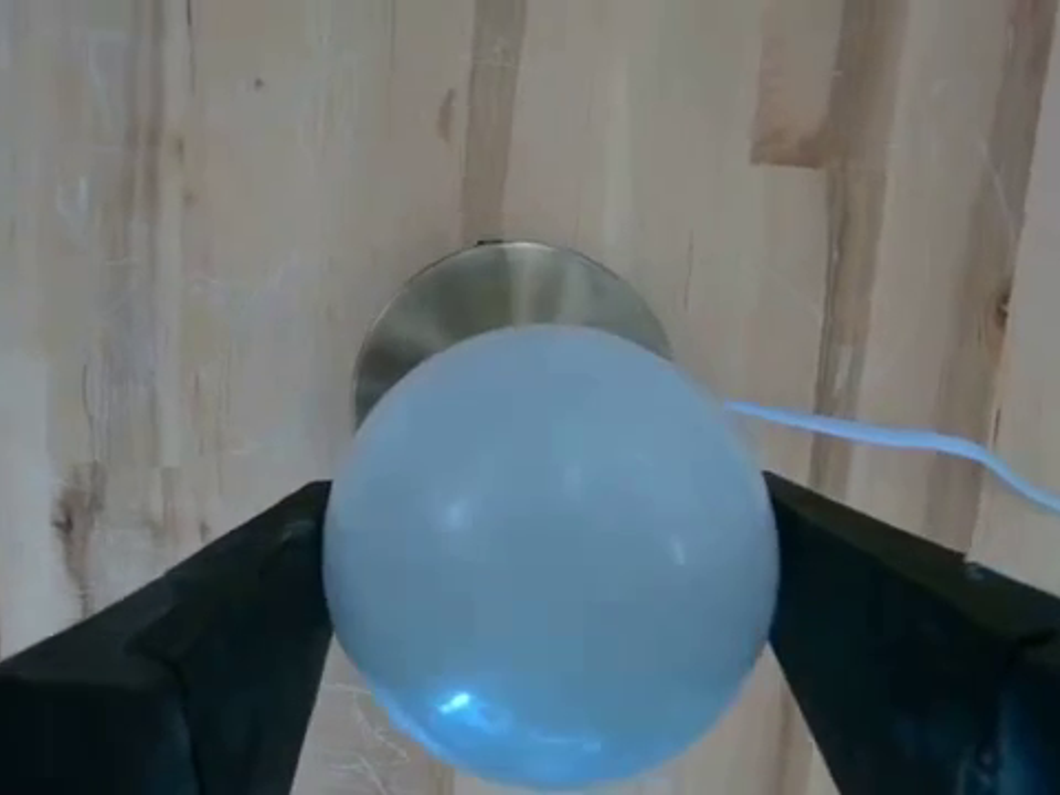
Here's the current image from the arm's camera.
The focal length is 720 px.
the bulb at (544, 553) width estimate (cm): 6
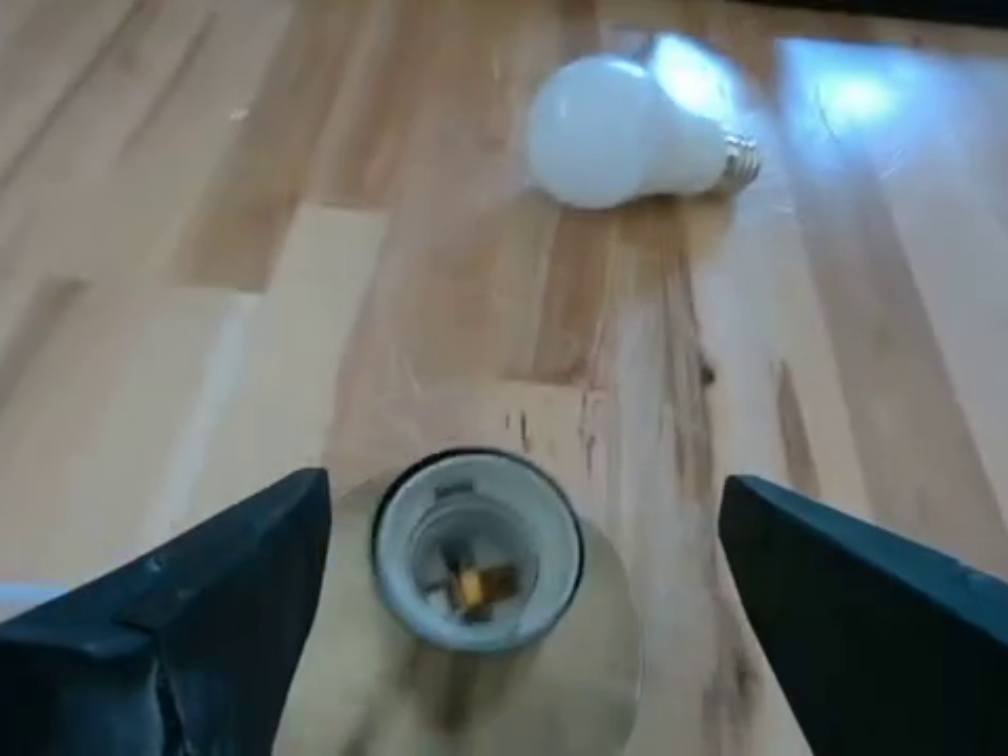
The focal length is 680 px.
the lamp socket at (475, 551) width estimate (cm): 4
